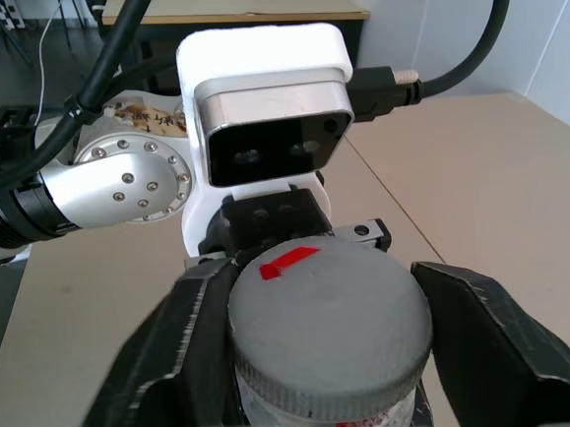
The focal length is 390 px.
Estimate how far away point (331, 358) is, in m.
0.08
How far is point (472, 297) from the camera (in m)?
0.07
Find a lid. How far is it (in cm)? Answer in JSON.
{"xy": [332, 334], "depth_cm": 8.4}
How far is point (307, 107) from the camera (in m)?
0.10
